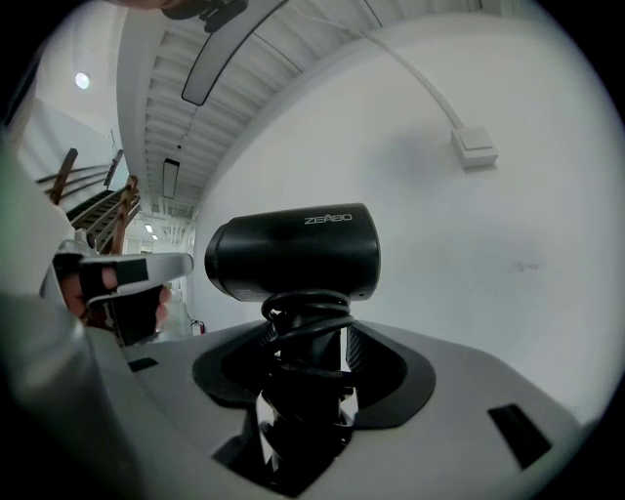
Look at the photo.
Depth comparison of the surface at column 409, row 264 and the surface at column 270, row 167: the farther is the surface at column 270, row 167.
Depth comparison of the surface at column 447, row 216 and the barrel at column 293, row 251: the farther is the surface at column 447, row 216.
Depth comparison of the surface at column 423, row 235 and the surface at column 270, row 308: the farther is the surface at column 423, row 235.
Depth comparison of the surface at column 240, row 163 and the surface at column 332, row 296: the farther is the surface at column 240, row 163.
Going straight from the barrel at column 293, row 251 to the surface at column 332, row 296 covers 37 mm.
